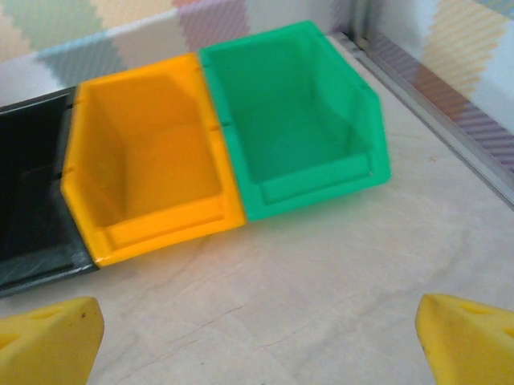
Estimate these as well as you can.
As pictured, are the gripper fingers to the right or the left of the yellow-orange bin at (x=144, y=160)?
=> right
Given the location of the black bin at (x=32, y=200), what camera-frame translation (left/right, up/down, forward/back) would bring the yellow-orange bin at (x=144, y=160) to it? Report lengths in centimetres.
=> left 11.8 / down 4.3 / back 0.9
